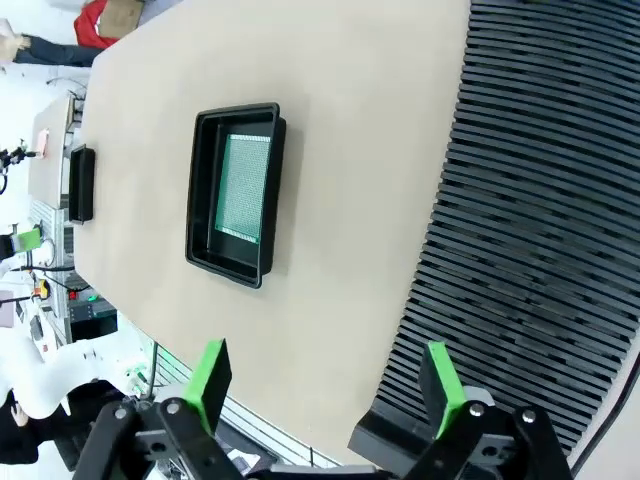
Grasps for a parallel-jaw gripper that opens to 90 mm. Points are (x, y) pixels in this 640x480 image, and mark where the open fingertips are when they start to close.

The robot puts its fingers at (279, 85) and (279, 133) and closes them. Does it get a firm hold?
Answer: No

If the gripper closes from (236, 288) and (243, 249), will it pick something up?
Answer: Yes

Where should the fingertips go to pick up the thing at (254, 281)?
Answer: [[242, 139], [245, 94]]

